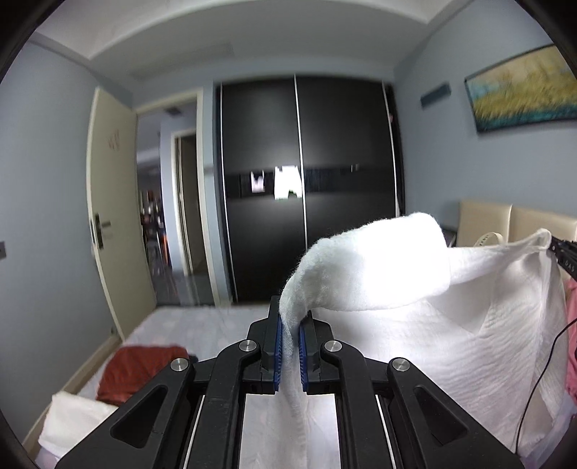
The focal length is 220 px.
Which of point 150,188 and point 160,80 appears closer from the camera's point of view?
point 160,80

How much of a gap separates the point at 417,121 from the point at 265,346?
2.044m

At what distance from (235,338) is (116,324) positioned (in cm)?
136.2

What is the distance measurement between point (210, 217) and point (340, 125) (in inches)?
53.62

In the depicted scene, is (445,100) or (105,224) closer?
(445,100)

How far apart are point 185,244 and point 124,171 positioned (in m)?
1.426

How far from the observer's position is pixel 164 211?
252.8cm

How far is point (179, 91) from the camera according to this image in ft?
4.900

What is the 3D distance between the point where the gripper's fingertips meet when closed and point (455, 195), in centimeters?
165.5

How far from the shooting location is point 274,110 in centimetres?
163.7

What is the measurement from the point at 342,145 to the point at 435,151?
0.796 meters

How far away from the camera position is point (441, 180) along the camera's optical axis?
134.0 cm

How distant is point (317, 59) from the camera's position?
1.491 metres

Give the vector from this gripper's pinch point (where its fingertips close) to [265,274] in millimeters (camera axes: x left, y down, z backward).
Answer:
(200, 206, -1833)

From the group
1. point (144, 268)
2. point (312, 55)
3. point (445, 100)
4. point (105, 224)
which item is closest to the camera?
point (445, 100)

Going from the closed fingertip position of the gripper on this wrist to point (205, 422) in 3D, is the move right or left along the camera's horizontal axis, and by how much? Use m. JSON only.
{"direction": "left", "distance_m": 0.022}

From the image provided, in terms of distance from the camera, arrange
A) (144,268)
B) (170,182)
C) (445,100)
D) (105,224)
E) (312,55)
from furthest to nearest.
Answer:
(170,182) > (144,268) > (312,55) > (105,224) > (445,100)

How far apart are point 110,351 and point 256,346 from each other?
84.72 inches

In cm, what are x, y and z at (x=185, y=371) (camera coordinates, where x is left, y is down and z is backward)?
(3.6, 4.4, -6.4)

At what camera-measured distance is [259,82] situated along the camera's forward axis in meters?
1.558

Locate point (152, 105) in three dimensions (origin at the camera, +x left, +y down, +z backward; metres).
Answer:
(1.278, -1.332, -1.497)

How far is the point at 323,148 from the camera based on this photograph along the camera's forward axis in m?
1.745

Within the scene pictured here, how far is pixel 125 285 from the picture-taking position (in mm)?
1518

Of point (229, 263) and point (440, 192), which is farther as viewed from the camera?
point (229, 263)

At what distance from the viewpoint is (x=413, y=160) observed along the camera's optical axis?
163.2cm

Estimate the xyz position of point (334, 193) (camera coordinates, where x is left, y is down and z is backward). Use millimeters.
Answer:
(-400, -457, -1844)

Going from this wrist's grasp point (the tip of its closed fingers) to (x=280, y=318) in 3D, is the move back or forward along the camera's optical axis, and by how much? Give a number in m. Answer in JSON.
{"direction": "back", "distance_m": 0.025}
